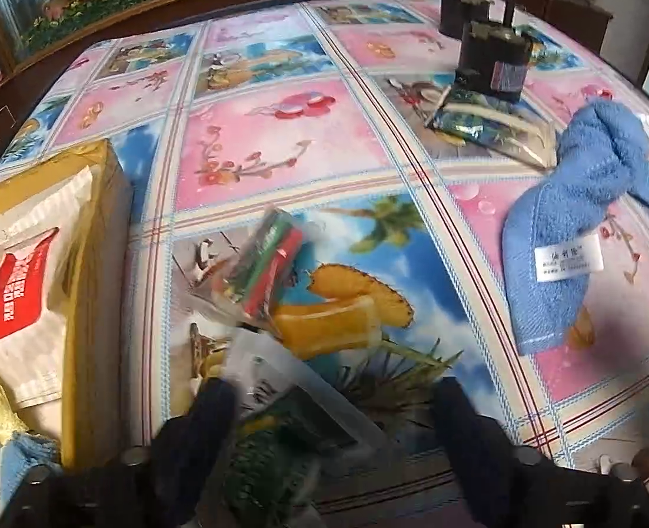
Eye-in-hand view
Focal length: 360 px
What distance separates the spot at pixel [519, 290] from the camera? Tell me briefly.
The depth is 0.144 m.

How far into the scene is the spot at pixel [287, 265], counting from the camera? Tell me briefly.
About 0.147 m from the camera.

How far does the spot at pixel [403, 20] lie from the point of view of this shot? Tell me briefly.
It's roughly 0.395 m from the lens.

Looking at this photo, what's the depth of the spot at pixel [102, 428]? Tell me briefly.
Estimated at 0.103 m.

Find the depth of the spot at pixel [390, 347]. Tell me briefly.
Around 0.139 m.

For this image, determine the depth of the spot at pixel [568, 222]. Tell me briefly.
Its depth is about 0.141 m.

